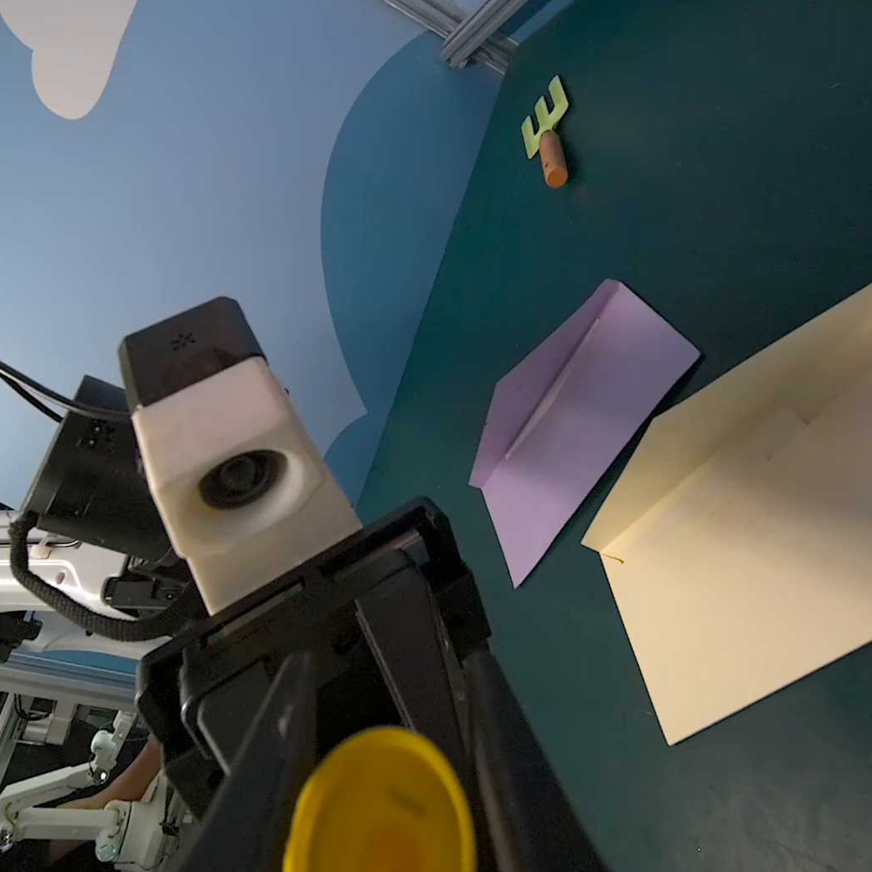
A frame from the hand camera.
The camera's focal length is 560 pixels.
Query: Would choosing the yellow cap seen at (381, 832) be an error if the request was for whichever of the yellow cap seen at (381, 832) and the purple envelope is further right in the image?
Result: yes
Query: If the camera fired its flash, would the purple envelope catch less of that light than the yellow cap seen at (381, 832)?
Result: yes
Query: If you cut out the purple envelope and the yellow cap seen at (381, 832) and pasted them in a row reversing their left-to-right order, which would be leftmost, the purple envelope or the yellow cap seen at (381, 832)?
Result: the purple envelope
Query: Scanning this photo from top to bottom, which of the purple envelope or the yellow cap seen at (381, 832) do you reach last?
Result: the yellow cap
Query: If a lamp at the camera lit two equally pale objects, which would get less light, the purple envelope or the yellow cap seen at (381, 832)?
Result: the purple envelope
